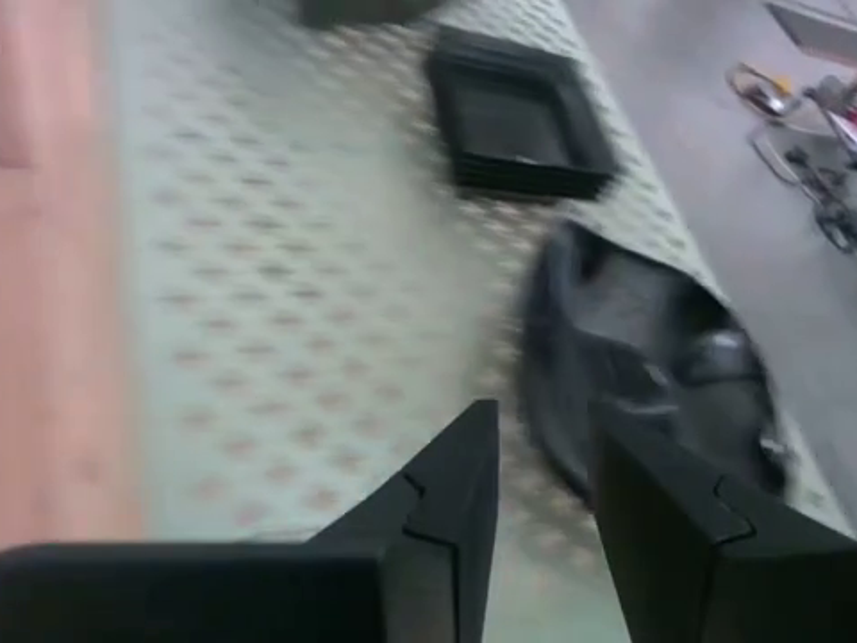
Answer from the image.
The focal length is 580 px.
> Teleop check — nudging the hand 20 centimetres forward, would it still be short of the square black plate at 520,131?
no
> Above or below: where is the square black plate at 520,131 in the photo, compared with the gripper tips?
above
